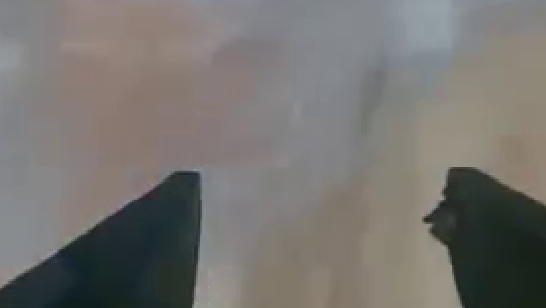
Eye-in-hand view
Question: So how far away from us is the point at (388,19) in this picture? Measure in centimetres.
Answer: Roughly 24.2 cm.

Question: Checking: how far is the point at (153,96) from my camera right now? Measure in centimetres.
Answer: Roughly 23.6 cm.

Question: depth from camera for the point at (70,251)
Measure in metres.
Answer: Roughly 0.075 m.

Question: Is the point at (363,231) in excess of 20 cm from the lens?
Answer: Yes.

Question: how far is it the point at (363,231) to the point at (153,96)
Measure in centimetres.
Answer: Roughly 9.3 cm.

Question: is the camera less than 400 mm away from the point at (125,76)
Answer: Yes.

